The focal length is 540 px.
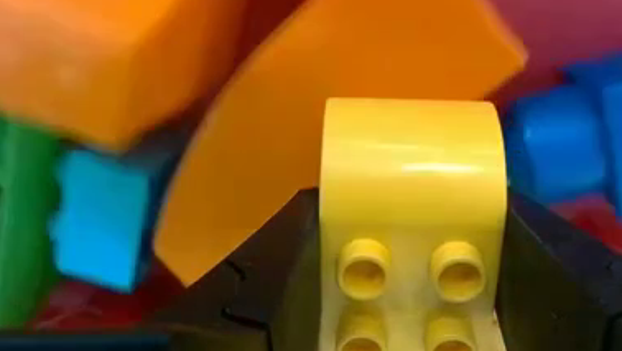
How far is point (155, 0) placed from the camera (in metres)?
0.09

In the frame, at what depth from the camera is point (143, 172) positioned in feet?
0.42

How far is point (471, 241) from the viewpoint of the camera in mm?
88

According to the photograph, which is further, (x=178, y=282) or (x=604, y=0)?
(x=178, y=282)

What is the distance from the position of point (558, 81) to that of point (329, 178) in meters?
0.08

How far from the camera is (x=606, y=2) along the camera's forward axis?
0.13 m

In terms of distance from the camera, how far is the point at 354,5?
104mm

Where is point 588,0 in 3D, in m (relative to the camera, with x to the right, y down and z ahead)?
(0.071, -0.045, 0.128)

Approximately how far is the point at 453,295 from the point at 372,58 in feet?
0.16

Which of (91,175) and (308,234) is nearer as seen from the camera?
(308,234)

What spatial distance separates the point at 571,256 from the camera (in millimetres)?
72

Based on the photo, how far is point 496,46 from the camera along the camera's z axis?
10.3cm

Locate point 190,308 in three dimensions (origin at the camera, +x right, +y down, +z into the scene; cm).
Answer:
(-1.4, 1.5, 6.4)

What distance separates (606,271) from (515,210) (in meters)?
0.02

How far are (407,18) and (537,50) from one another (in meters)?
0.05

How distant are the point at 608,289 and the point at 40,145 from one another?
0.12 meters

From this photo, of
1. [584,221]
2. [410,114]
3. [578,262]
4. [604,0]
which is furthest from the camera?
[584,221]

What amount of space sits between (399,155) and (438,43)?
0.03 meters

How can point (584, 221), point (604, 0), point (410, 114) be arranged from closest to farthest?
1. point (410, 114)
2. point (604, 0)
3. point (584, 221)

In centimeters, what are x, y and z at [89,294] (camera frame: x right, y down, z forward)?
(-6.5, 3.5, 16.8)

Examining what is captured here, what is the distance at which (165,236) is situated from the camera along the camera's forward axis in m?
0.13

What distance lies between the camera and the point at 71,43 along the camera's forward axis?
0.08 meters

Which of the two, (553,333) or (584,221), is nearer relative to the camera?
(553,333)
